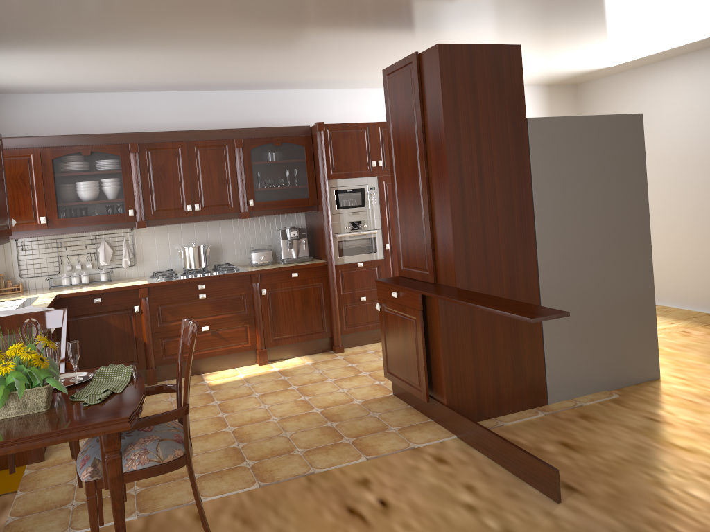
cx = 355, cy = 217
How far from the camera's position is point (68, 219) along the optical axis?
4.80 meters

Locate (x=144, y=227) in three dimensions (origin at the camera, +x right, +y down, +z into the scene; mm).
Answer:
(-1702, 85, 4957)

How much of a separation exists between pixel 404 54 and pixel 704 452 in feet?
10.8

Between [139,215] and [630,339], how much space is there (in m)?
3.75

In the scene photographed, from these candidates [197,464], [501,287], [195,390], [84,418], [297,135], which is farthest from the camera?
[297,135]

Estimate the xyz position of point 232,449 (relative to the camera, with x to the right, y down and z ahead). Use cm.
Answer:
(-69, 131, 346)

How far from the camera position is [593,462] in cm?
296

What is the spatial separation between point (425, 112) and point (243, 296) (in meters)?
2.42

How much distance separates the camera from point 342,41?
4.26m

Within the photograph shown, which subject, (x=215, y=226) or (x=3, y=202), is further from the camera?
(x=215, y=226)

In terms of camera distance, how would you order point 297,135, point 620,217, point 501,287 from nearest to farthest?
1. point 501,287
2. point 620,217
3. point 297,135

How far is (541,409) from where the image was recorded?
3.68 metres

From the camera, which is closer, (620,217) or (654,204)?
(620,217)

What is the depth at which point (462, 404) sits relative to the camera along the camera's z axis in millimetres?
3522

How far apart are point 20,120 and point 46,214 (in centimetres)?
93

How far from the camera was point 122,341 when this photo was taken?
4833mm

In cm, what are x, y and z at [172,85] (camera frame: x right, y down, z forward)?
(-157, -113, 526)

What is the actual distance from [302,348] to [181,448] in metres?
3.24

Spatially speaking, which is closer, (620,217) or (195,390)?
(620,217)

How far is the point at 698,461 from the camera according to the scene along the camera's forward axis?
288cm

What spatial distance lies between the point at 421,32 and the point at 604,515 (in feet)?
10.0

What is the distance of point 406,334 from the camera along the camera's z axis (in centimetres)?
374

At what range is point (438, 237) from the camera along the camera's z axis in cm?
365
